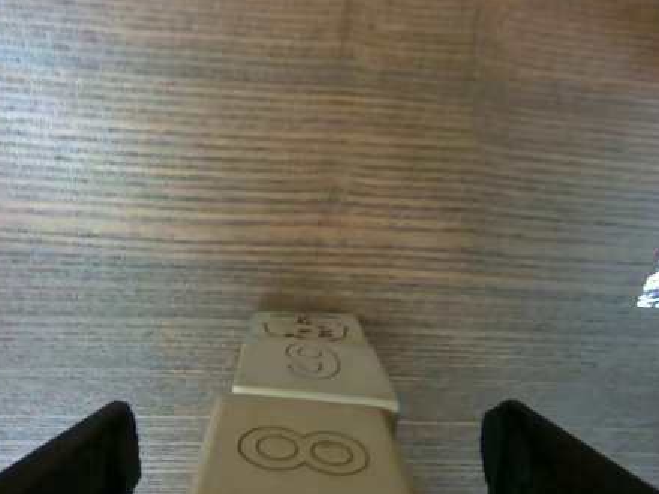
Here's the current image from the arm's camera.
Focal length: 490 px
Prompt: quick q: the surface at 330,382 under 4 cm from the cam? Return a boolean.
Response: False

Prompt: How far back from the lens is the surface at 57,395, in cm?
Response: Roughly 14.2 cm.

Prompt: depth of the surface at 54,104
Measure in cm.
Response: Roughly 12.9 cm.

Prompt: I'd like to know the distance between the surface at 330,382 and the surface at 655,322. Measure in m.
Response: Roughly 0.121 m.

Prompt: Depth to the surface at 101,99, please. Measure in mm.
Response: Roughly 130 mm.

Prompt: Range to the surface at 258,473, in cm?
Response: Roughly 6.2 cm.

